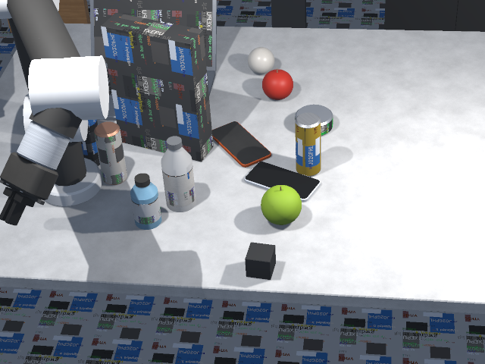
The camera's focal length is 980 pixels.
the phone at (x=240, y=144) depth from viewpoint:
7 ft
the ball at (x=261, y=61) depth from viewpoint:
8 ft
the bottle at (x=145, y=202) depth from viewpoint:
6 ft
point (x=101, y=331) depth from viewpoint:
9 ft
the box at (x=158, y=83) depth from viewpoint:
7 ft
point (x=153, y=36) depth from viewpoint:
6 ft
